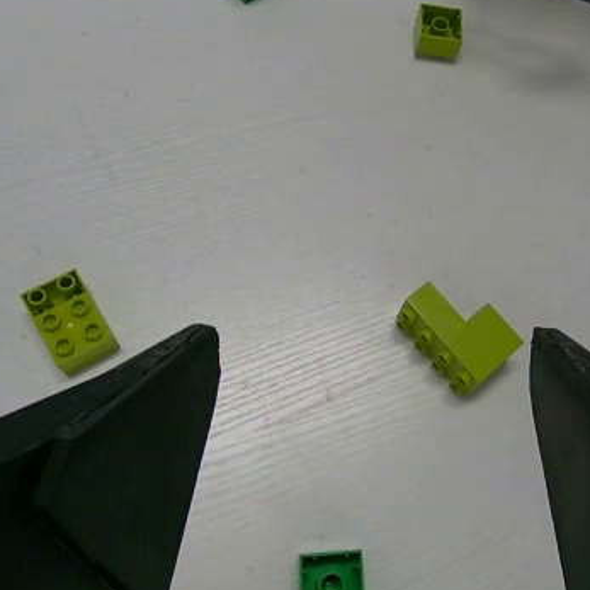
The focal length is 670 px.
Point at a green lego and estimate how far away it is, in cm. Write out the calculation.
Position in the image: (73, 329)
Endpoints: (48, 283), (92, 363)
Span in pixels = sqrt((92 - 48)^2 + (363 - 283)^2) = 91 px
Real span: about 5.1 cm
Depth = focal length * real span / span in pixels = 670 * 5.1 / 91 = 37.5 cm
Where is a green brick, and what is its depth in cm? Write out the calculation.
Position in the image: (436, 22)
Endpoints: (435, 59), (441, 8)
Span in pixels = sqrt((441 - 435)^2 + (59 - 8)^2) = 51 px
Real span: about 3.8 cm
Depth = focal length * real span / span in pixels = 670 * 3.8 / 51 = 49.9 cm
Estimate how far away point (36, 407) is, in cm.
9.6
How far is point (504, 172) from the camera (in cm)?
47.2
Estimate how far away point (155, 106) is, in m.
0.443
